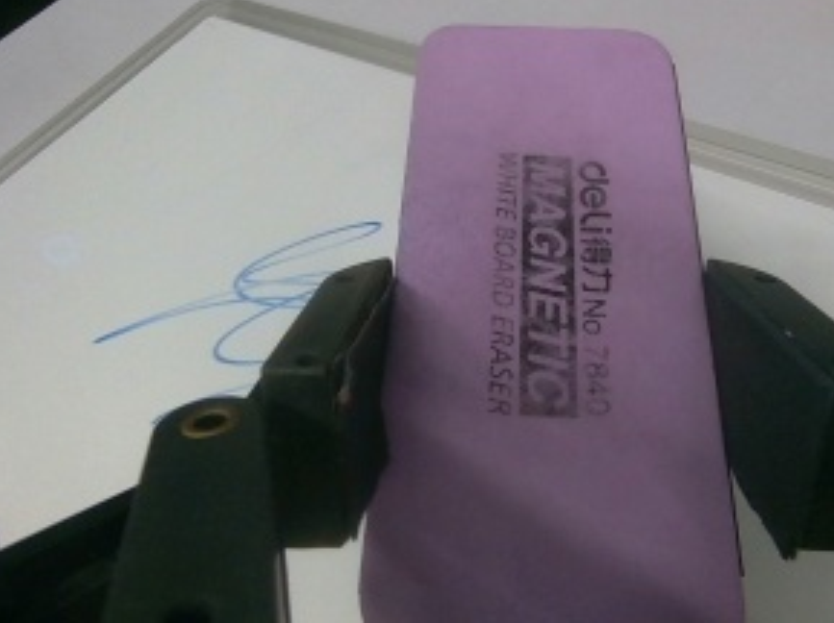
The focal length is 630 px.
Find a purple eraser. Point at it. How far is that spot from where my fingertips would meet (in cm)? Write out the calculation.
Where the fingertips would meet: pixel (533, 313), depth ≈ 11.2 cm
Purple eraser: pixel (549, 517), depth ≈ 8.0 cm
Forward = object depth - fingertip depth = 8.0 - 11.2 = -3.2 cm
Right of the fingertips ≈ 0.0 cm
Down from the fingertips ≈ 2.4 cm
Distance = √(forward² + right² + down²) = √((-3.2)² + 0.0² + 2.4²) = 4.0 cm
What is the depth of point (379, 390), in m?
0.09
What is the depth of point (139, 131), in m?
0.31
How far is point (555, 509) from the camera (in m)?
0.08
